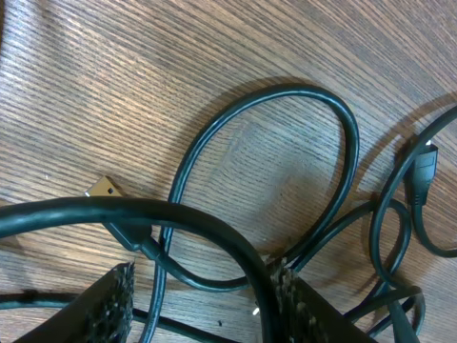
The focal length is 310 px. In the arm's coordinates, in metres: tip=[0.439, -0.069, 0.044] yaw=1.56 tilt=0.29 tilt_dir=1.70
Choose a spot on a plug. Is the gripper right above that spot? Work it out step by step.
Plug: pixel (419, 176)
Going straight down, the gripper lands at: (173, 201)
Error right in the image ~ 0.140 m
Error up in the image ~ -0.001 m
Image right, in the arm's axes = (cos(yaw), sin(yaw)) = (cos(1.56), sin(1.56)) = (0.011, 1.000)
Image up, in the arm's axes = (-sin(yaw), cos(yaw)) = (-1.000, 0.011)
Move = error right * image right + error up * image up = 0.140 * (0.011, 1.000) + (-0.001) * (-1.000, 0.011) = (0.003, 0.140) m
Target = tip + move = (0.439, -0.069) + (0.003, 0.140) = (0.442, 0.071) m
Length of the move = sqrt(0.003**2 + 0.140**2) = 0.140 m
Lined up (within 0.02 m)? 0.140 >= 0.02, so no
